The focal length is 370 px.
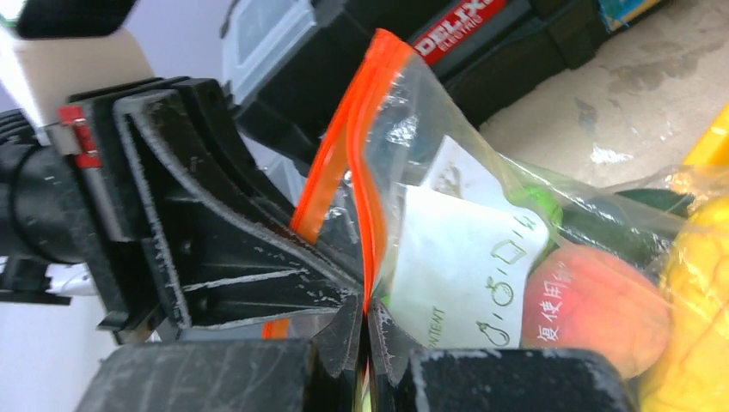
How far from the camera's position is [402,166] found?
0.465ft

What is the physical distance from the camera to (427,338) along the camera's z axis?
137 millimetres

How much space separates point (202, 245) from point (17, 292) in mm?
354

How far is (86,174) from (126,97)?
0.096ft

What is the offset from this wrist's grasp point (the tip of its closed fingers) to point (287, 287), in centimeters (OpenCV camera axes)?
(-3.4, -0.2, 1.7)

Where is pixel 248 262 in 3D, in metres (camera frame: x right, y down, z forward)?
(-0.052, 0.022, 0.159)

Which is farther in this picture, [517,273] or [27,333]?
[27,333]

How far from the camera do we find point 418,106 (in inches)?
5.55

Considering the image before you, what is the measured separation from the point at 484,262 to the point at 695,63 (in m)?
0.28

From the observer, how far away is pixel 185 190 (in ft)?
0.46

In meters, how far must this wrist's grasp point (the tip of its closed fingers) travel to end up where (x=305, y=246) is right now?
0.03

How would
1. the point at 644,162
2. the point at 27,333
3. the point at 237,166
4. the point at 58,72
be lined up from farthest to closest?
the point at 27,333 > the point at 644,162 > the point at 237,166 > the point at 58,72

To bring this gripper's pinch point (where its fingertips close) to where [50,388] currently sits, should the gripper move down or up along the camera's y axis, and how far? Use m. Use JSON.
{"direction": "down", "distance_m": 0.834}

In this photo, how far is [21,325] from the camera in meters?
1.72

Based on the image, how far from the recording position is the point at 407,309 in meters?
0.14

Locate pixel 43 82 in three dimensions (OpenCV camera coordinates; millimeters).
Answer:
(-101, -39, 114)

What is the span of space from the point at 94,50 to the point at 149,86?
0.02 meters

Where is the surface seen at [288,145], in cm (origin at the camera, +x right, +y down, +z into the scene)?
(-7.4, -5.8, 33.4)

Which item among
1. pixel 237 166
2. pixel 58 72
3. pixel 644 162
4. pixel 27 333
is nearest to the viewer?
pixel 58 72

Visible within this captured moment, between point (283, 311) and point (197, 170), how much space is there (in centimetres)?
7.2

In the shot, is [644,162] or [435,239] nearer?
[435,239]

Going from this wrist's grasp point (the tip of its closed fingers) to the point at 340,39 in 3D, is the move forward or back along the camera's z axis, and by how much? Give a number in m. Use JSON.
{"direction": "forward", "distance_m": 0.116}

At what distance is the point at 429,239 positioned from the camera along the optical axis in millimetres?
142

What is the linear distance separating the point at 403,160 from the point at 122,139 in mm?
97

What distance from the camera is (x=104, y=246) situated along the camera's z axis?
5.23 inches

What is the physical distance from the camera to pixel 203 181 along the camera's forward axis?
0.14 meters

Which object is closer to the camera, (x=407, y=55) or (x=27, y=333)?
(x=407, y=55)
